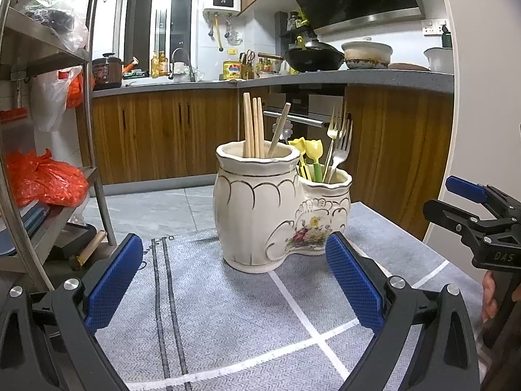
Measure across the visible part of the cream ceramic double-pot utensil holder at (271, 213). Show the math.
Real size ≈ 13.8 cm
Opposite edges: (279, 265), (284, 144)
Size in the image = √((284 - 279)² + (265 - 144)²) = 121 px
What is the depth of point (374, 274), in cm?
6.6
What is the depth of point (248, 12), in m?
1.761
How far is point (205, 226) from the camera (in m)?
1.249
